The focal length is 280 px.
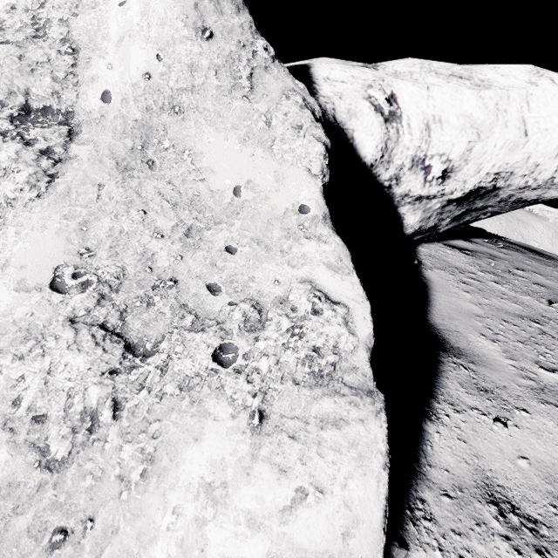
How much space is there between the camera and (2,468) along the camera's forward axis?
0.94 meters

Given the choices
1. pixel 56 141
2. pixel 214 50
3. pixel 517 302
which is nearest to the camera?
pixel 56 141

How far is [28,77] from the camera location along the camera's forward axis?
5.20 feet

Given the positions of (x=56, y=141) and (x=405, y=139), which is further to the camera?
(x=405, y=139)

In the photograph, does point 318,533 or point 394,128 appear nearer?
point 318,533

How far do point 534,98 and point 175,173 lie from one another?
3658 mm

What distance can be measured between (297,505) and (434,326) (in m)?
2.06

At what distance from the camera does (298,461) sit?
89 cm

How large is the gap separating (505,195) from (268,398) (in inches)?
156

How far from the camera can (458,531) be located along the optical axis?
1194mm

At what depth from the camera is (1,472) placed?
3.07 ft

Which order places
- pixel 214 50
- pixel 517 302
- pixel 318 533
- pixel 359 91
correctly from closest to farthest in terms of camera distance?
pixel 318 533 → pixel 214 50 → pixel 359 91 → pixel 517 302

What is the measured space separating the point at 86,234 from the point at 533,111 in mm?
4116

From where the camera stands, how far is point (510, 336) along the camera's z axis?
2.41 m

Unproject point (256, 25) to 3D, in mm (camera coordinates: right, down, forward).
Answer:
(-153, -1747, 1925)

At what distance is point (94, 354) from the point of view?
1.14 m

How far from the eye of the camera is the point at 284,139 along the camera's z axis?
1745 mm

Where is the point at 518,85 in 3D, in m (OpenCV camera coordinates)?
(2.52, -2.05, 2.94)

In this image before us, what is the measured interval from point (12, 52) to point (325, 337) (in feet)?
7.63

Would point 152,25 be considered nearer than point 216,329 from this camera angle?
No

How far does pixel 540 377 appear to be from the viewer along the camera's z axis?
1.98 meters

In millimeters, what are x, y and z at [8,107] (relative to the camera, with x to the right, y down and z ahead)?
(-1525, -965, 1571)

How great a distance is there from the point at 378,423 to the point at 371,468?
148 mm
